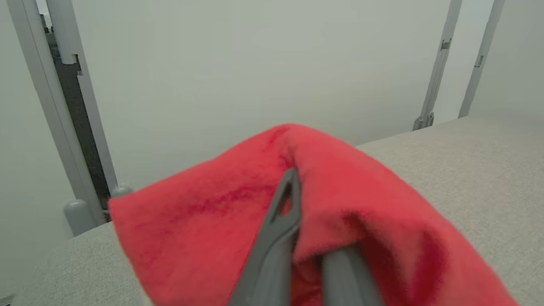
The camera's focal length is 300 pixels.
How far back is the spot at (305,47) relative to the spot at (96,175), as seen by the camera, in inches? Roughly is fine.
Approximately 4 inches.

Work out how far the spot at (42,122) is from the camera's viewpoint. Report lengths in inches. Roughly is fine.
It's roughly 20 inches from the lens.

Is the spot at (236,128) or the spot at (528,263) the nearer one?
The spot at (528,263) is the nearer one.

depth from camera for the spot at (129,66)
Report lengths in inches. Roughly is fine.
Roughly 22 inches.

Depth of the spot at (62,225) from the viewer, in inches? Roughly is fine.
Looks like 24 inches.

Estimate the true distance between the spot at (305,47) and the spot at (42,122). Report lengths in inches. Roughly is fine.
Straight line: 20 inches.

